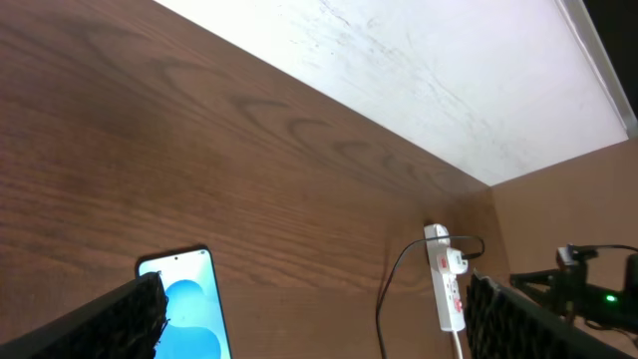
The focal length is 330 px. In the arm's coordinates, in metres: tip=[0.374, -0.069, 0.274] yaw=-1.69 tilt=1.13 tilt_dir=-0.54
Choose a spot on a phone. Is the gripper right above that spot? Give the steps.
Phone: at (193, 339)
Spot straight below the gripper: (107, 336)
Error right in the picture ≈ 0.072 m
Error up in the picture ≈ 0.001 m
Picture right, in the arm's axes = (cos(yaw), sin(yaw)) = (cos(-1.69), sin(-1.69)) = (-0.119, -0.993)
Picture up, in the arm's axes = (-sin(yaw), cos(yaw)) = (0.993, -0.119)
Move = error right · picture right + error up · picture up = 0.072 · (-0.119, -0.993) + 0.001 · (0.993, -0.119) = (-0.008, -0.072) m
New position = tip + move = (0.374, -0.069) + (-0.008, -0.072) = (0.366, -0.141) m
Length of the move = √((-0.008)² + (-0.072)²) = 0.072 m
Lined up (within 0.02 m)? 0.072 ≥ 0.02, so no
